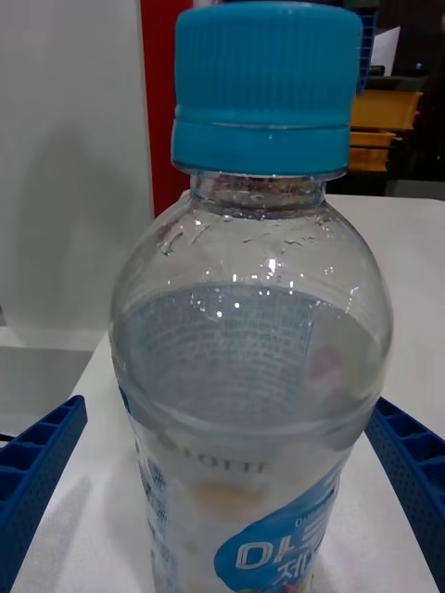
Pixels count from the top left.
From the camera's point of view, which is nearer: point [404, 395] or point [133, 69]?
Answer: Point [404, 395]
How much further away from here is point [74, 361] than point [122, 56]?
Answer: 30.5 cm
For point [44, 45] and point [387, 77], whose distance to the camera is larger?
Answer: Point [387, 77]
quick q: point [101, 364] under 20 cm from the cam?
Answer: Nope
